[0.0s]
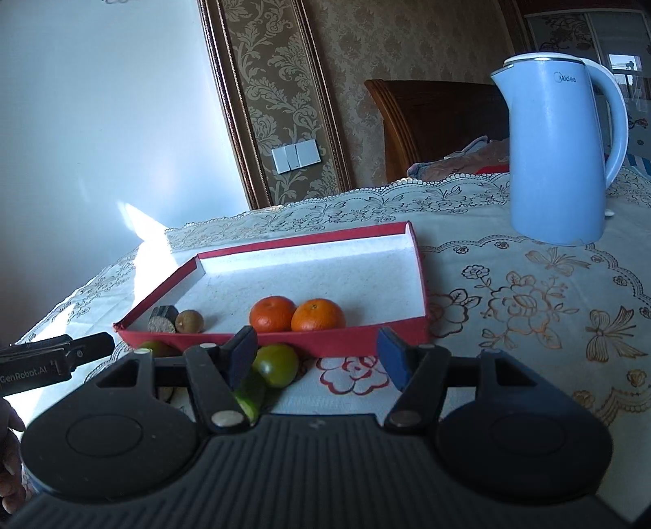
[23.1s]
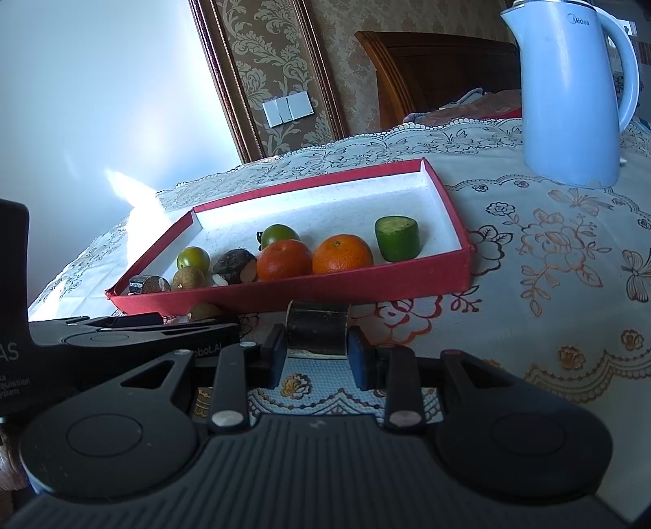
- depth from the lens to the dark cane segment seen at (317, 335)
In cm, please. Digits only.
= 13.6
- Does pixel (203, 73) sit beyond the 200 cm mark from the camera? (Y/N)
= N.
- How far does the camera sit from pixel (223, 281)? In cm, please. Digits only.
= 23.9
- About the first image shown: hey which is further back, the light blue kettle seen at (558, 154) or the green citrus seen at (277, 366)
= light blue kettle
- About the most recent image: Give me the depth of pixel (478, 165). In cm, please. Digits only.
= 34.5
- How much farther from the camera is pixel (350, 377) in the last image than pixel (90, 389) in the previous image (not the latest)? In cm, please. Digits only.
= 10.1
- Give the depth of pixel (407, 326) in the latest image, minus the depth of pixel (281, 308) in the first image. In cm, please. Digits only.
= -7.9
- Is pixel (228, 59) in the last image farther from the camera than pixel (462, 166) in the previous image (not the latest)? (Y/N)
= N.
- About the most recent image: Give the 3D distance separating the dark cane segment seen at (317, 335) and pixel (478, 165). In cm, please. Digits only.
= 33.7
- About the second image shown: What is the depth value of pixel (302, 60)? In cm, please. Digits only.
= 89.4
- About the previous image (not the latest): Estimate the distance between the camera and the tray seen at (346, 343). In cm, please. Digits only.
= 21.0
